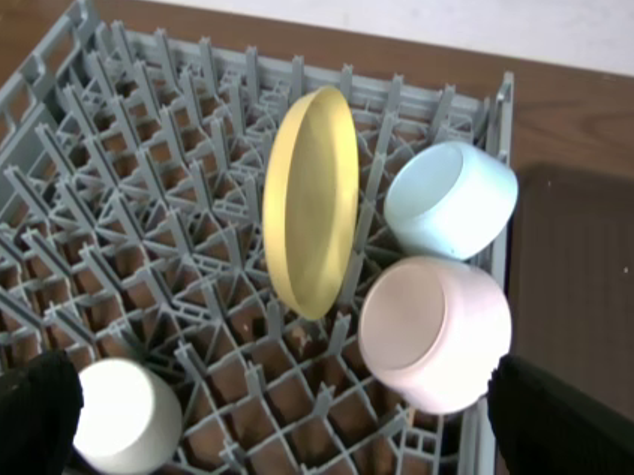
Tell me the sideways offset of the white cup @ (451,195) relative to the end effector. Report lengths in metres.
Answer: Approximately 0.133 metres right.
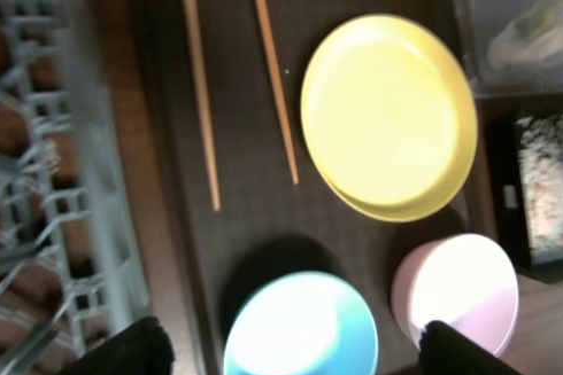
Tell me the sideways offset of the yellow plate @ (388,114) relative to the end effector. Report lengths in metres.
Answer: Approximately 0.089 metres right.
